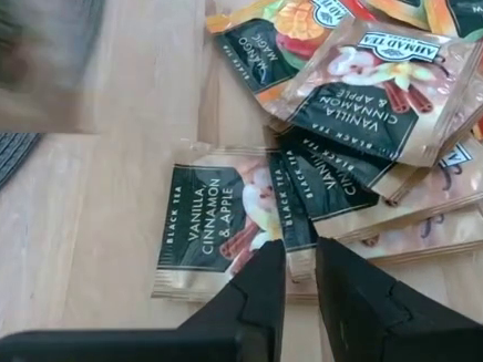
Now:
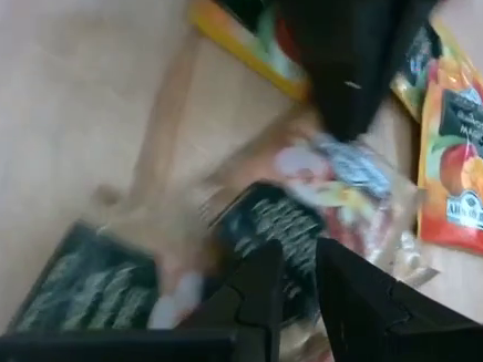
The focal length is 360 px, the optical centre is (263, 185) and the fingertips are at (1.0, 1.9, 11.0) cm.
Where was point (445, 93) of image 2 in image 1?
out of view
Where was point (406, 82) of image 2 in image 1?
[404, 5]
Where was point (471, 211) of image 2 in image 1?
out of view
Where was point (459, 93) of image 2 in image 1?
out of view
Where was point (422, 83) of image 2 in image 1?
[422, 1]
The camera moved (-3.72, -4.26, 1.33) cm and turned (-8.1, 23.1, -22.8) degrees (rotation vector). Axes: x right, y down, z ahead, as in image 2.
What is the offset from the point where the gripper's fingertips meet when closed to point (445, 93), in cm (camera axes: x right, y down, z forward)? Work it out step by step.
Match in image 1: out of view, so can't triangulate
Estimated depth ≈ 17.8 cm
Right of the camera = (x - centre x) · depth / focal length = (445 - 263) · 17.8 / 360 = 9.0 cm
Down from the camera = (y - centre y) · depth / focal length = (93 - 185) · 17.8 / 360 = -4.5 cm
Offset = (right, down, depth) - fingertips = (9.0, -4.5, 17.8) - (1.0, 1.9, 11.0) = (8.0, -6.4, 6.8) cm
Between the fingers? no
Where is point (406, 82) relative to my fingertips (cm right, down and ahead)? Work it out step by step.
Match in image 1: (404, 5)
Lens distortion: small
With the camera's turn undone = (404, 5) rotated by (8.1, -23.1, 22.8) degrees = (325, 2)
Parallax in x = 325 - 406 = -81 px
Pixels from centre = 325 - 263 = 62 px
Depth = (focal length · move right - pixels from centre · move ahead) / parallax = (360 · (-3.72) - 62 · 1.33) / (-81) = (-1339.2 - 82.46) / (-81) = -1421.66 / (-81) = 17.6 cm
Right of the camera = (x - centre x) · depth / focal length = (406 - 263) · 17.6 / 360 = 7.0 cm
Down from the camera = (y - centre y) · depth / focal length = (82 - 185) · 17.6 / 360 = -5.0 cm
Offset = (right, down, depth) - fingertips = (7.0, -5.0, 17.6) - (1.0, 1.9, 11.0) = (6.0, -6.9, 6.6) cm
Between the fingers? no
